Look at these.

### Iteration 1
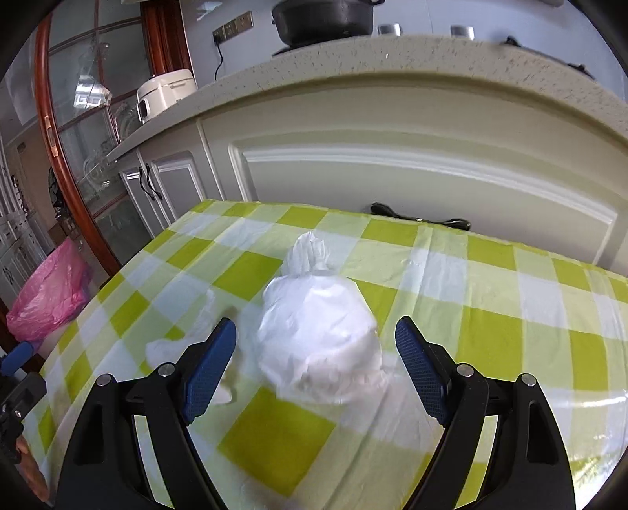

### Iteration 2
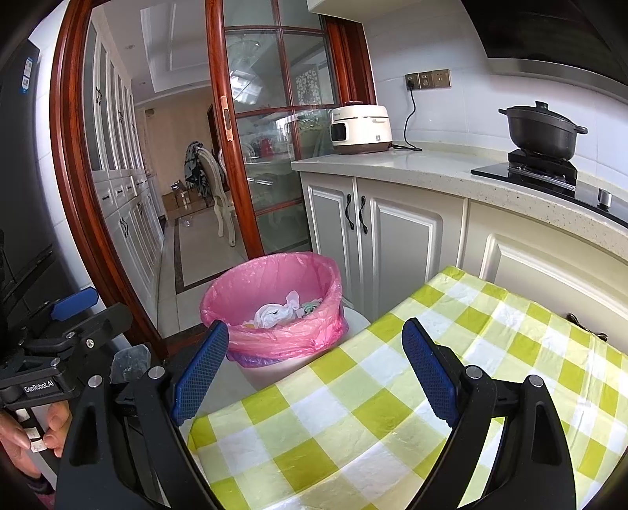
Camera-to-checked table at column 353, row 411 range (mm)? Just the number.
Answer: 258
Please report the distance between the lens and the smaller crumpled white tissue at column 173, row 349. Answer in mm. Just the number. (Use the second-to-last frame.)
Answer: 122
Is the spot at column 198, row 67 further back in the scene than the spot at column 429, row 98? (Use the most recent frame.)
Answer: yes
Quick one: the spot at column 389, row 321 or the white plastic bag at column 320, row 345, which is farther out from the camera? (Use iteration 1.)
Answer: spot at column 389, row 321
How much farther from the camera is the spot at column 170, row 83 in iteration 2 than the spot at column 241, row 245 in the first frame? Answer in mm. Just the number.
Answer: 2558
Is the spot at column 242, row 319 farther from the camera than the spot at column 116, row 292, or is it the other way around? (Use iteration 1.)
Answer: spot at column 116, row 292
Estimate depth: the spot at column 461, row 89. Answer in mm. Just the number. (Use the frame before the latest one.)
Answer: 153
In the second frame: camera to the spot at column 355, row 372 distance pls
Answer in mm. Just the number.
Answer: 314
